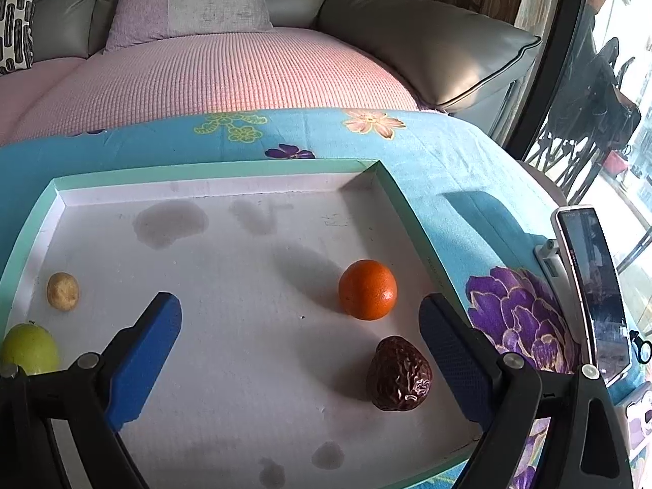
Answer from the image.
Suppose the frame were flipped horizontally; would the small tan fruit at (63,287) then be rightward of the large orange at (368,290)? Yes.
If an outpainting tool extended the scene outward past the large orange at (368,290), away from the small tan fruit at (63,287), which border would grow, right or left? Right.
